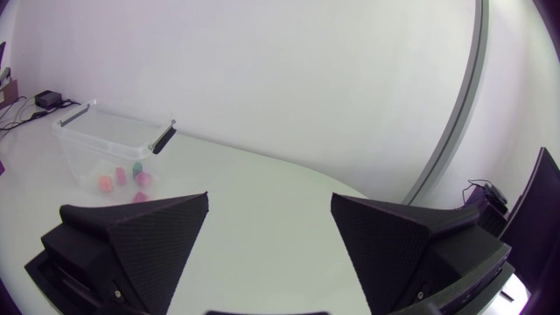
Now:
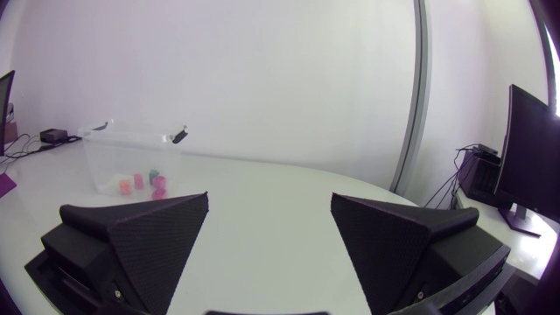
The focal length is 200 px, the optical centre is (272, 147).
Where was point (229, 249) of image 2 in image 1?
[210, 284]
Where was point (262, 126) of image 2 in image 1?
[272, 116]
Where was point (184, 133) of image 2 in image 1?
[172, 130]
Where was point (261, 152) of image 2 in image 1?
[265, 144]
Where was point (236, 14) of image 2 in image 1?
out of view
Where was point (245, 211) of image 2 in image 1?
[234, 231]
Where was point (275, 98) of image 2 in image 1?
[292, 86]
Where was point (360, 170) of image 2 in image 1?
[369, 179]
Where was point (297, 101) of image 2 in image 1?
[317, 95]
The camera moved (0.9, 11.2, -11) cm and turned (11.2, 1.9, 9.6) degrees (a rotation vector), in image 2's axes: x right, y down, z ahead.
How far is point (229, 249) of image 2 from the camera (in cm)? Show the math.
In image 1: (210, 284)
Lens distortion: too large to triangulate
Depth by eye ≈ 32.9 cm
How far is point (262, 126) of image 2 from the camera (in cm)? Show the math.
In image 1: (272, 116)
Lens distortion: small
With the camera's turn undone = (272, 116) rotated by (-11.2, -1.9, -9.6) degrees = (264, 156)
Parallax in y = 156 − 126 = 30 px
Pixels from centre = 156 − 147 = 9 px
Depth = (focal length × move down − pixels from centre × move ahead) / parallax = (200 × 11.2 − 9 × (-11)) / 30 = (2240 − (-99)) / 30 = 2339 / 30 = 78.0 cm
